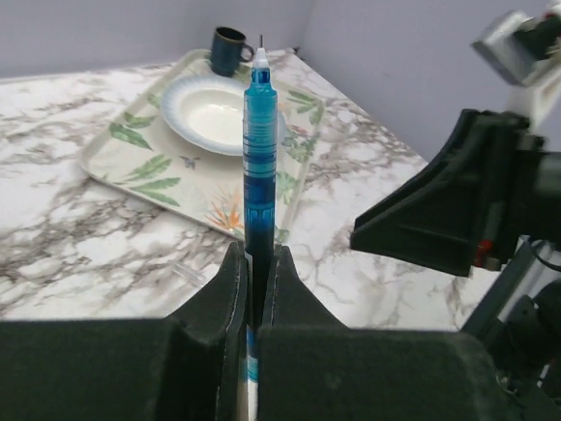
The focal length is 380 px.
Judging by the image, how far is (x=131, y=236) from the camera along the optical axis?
46.9 cm

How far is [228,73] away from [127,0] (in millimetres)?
223

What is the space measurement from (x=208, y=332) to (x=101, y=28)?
0.718 meters

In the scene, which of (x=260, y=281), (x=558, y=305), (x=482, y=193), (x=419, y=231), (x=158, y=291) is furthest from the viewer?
(x=558, y=305)

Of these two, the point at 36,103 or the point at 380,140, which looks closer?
the point at 36,103

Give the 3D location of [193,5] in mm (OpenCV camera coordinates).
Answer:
(-166, -393, 717)

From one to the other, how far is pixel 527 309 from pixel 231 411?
0.672m

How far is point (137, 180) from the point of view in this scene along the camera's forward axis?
52.5cm

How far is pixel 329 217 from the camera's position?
605 mm

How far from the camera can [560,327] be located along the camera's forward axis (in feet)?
1.548

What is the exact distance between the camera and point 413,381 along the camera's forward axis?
31 mm

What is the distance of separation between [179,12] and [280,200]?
425 millimetres

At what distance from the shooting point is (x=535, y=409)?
484 mm

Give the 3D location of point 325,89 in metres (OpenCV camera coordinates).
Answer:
(0.106, -0.286, 0.893)

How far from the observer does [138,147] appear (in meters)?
0.565

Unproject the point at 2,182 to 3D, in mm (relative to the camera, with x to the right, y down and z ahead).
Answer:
(-343, -35, 462)

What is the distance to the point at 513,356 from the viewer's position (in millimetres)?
524

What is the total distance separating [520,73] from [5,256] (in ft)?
1.621

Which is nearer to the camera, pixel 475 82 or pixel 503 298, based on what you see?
pixel 503 298

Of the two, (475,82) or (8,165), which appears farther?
(475,82)

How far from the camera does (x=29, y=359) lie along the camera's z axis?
0.032 metres

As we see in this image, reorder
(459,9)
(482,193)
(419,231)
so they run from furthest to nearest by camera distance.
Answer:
1. (459,9)
2. (419,231)
3. (482,193)

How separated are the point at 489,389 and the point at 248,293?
6.9 centimetres
